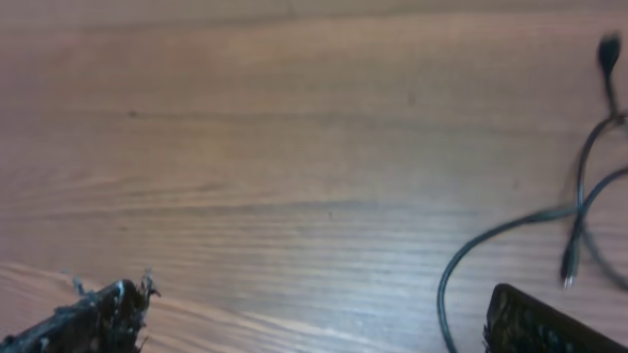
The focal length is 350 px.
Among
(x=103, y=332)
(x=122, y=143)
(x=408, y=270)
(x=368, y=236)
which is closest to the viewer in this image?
(x=103, y=332)

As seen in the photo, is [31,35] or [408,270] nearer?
[408,270]

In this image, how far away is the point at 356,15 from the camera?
44.9 centimetres

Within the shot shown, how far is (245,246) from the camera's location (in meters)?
0.344

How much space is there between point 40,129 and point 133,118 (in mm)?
153

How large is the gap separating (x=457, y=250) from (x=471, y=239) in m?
0.016

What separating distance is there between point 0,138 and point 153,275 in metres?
0.358

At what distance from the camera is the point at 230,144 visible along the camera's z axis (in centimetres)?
40.2

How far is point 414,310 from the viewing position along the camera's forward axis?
28.5cm

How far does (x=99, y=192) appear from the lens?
417mm

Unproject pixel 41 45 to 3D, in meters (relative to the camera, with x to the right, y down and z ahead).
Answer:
(-0.459, -0.220, 0.587)

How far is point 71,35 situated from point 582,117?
72.8cm

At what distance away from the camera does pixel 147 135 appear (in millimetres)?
438

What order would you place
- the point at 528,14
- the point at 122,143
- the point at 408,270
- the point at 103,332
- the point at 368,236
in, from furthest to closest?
1. the point at 122,143
2. the point at 528,14
3. the point at 368,236
4. the point at 408,270
5. the point at 103,332

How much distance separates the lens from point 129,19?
0.545 m

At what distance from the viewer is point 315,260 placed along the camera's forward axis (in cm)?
32.1

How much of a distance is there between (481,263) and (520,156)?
0.362ft

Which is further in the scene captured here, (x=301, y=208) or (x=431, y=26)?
(x=431, y=26)

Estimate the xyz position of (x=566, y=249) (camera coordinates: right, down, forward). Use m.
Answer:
(0.205, 0.059, 0.276)

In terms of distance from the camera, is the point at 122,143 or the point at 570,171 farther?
the point at 122,143

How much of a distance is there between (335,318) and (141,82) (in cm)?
40.8

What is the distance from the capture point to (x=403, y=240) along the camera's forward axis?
0.311 m

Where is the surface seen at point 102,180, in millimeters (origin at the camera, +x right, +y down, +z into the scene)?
(-256, 5, 423)
